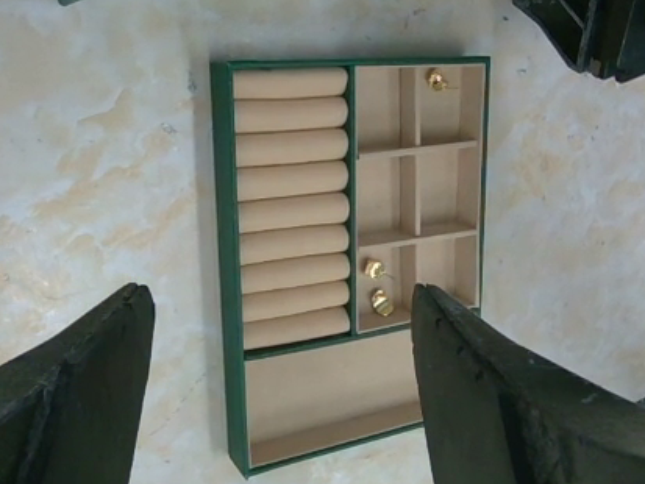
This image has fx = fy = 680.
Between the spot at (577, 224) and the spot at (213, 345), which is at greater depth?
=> the spot at (577, 224)
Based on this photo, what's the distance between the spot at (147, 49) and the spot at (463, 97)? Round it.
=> 18 cm
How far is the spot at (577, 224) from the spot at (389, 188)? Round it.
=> 16 cm
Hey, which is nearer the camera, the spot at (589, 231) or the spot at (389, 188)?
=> the spot at (389, 188)
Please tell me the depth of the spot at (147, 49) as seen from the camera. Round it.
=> 31 cm
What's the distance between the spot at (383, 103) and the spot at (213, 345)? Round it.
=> 16 cm
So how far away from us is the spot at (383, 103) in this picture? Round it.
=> 37 cm
